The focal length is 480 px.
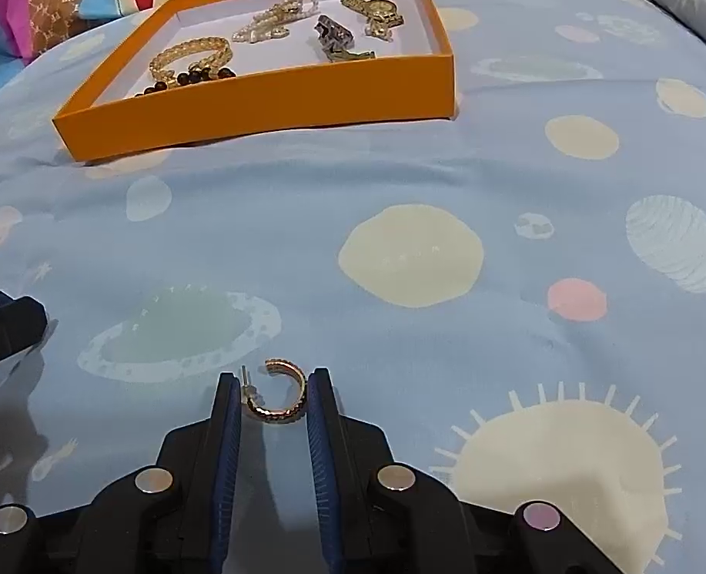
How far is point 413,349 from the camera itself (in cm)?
13.6

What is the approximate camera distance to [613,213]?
158 mm

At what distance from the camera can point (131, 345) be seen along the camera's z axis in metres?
0.150

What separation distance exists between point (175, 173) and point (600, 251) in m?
0.183

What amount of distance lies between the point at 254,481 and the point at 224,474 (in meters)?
0.037

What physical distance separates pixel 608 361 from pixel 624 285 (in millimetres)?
30

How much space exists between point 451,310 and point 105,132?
0.191 m

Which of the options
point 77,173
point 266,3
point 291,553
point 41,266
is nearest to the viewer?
point 291,553

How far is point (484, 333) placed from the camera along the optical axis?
13.6 cm

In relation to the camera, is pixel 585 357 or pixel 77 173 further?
pixel 77 173

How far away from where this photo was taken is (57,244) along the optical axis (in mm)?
192

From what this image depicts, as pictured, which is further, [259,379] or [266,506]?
[259,379]

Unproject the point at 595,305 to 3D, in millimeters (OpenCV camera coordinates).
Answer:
(76, 6, 136)

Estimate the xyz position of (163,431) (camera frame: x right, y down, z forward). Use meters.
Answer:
(-0.054, 0.043, 0.128)

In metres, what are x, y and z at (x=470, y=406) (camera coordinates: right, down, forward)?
(0.032, 0.032, 0.123)

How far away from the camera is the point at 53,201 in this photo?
215 millimetres

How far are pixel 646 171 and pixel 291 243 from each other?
151 millimetres

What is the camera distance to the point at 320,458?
0.305 ft

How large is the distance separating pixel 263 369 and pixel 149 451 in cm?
4.2

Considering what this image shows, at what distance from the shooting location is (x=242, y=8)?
1.115 feet

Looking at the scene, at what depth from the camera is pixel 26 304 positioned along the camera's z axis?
0.145 meters

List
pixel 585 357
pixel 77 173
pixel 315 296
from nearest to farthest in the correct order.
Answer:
1. pixel 585 357
2. pixel 315 296
3. pixel 77 173

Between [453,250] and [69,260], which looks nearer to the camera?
[453,250]
